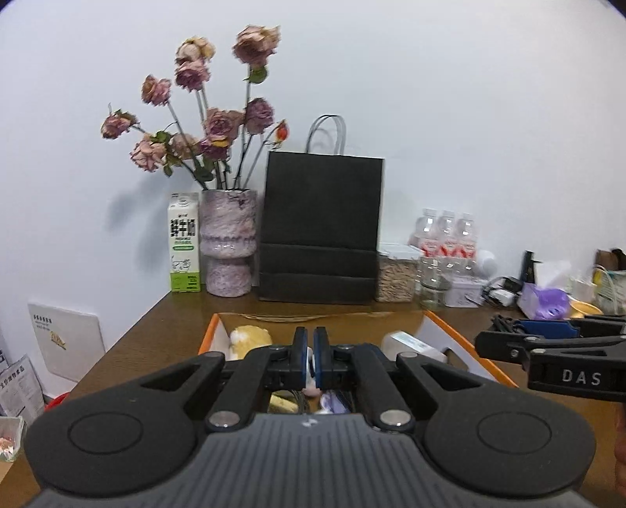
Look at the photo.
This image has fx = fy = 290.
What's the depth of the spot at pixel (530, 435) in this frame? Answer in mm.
42
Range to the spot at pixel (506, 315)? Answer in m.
0.599
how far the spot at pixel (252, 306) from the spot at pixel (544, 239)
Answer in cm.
95.9
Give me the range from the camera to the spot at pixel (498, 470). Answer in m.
0.035
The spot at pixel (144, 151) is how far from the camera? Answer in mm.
456
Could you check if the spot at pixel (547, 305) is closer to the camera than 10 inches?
no
